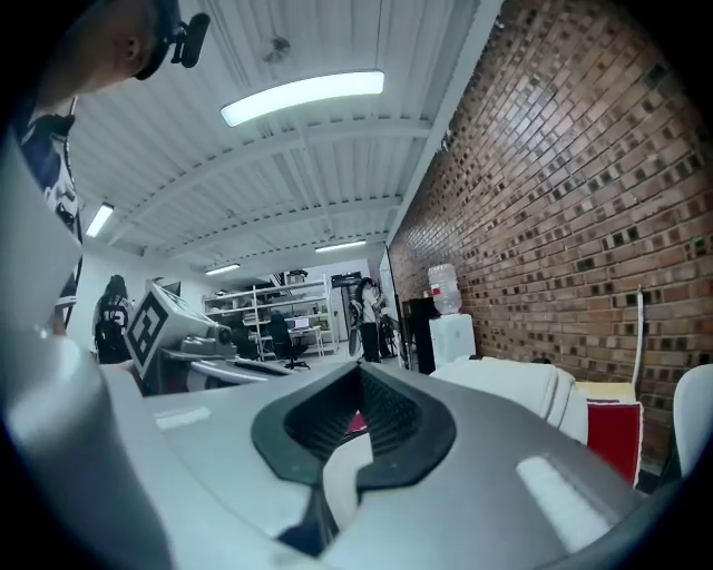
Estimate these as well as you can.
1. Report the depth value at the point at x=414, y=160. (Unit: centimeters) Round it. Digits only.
200
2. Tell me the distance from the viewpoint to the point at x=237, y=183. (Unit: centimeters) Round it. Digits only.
178
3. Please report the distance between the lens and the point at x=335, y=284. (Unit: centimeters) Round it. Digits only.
448
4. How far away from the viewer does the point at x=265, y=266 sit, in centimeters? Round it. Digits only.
396
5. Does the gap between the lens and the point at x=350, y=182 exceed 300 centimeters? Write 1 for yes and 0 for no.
0
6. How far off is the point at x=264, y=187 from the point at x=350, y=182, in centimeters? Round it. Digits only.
126
